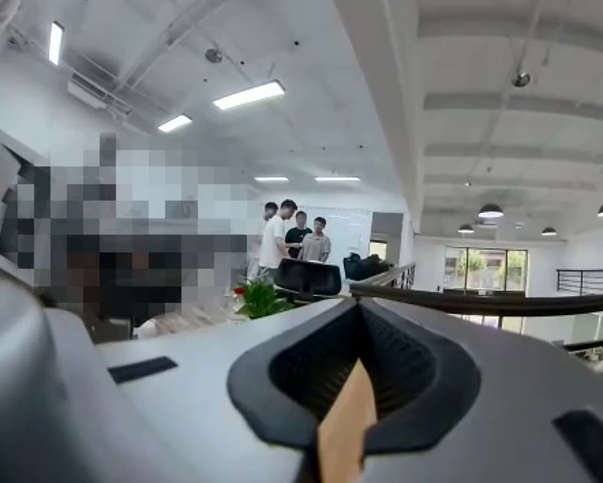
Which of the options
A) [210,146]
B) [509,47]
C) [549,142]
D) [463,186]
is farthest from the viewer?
[210,146]

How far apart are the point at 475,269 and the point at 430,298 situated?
627.2 centimetres

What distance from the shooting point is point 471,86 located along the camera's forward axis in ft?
5.70

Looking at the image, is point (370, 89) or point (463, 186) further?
point (463, 186)

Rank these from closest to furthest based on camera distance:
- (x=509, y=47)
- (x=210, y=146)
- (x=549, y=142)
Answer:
(x=509, y=47) < (x=549, y=142) < (x=210, y=146)

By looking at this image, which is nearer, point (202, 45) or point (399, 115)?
point (399, 115)

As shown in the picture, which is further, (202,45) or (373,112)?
(373,112)

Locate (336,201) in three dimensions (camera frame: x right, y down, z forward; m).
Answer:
(0.994, -1.167, 5.915)

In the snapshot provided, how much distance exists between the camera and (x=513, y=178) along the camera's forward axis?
3303mm

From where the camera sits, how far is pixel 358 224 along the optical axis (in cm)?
555.2

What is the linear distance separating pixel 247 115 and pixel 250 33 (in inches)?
86.94

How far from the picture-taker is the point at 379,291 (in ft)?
2.91

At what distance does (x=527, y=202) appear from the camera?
376.9 centimetres

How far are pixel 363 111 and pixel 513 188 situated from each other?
4609 millimetres

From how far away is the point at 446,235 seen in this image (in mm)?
5363

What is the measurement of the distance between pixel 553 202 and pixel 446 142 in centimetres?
468.9

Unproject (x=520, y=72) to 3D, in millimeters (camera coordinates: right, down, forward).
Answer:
(1897, -1474, 751)

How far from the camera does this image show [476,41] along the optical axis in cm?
106.7

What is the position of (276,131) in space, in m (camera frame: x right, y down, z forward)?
(-0.716, -2.577, 4.597)

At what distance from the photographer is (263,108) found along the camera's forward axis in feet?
12.18

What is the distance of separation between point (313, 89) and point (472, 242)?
6124 mm

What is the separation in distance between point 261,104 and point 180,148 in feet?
8.40

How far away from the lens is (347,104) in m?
3.04
